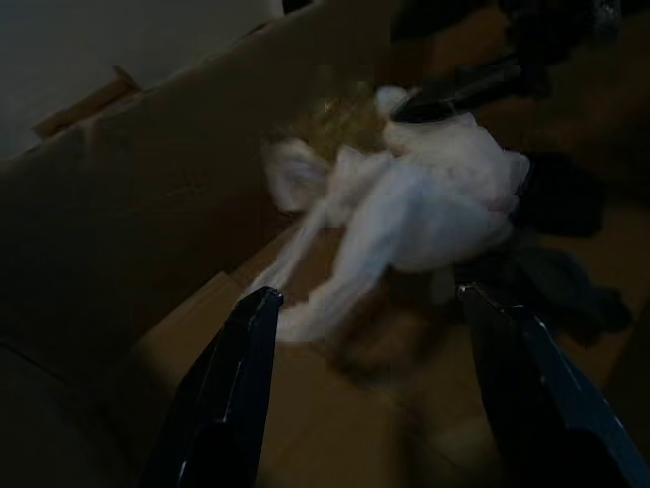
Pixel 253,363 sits 3.2 inches from the camera.
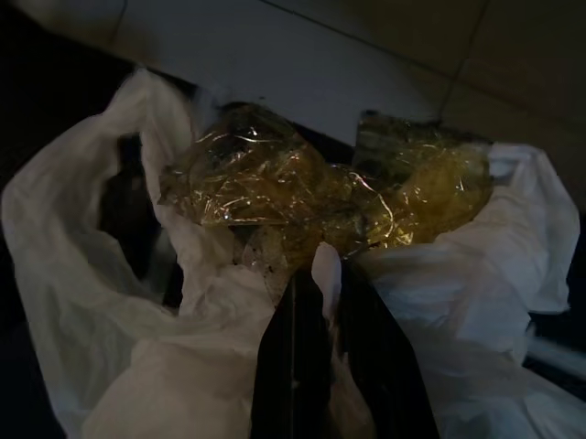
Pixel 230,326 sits 4.4 inches from the camera.
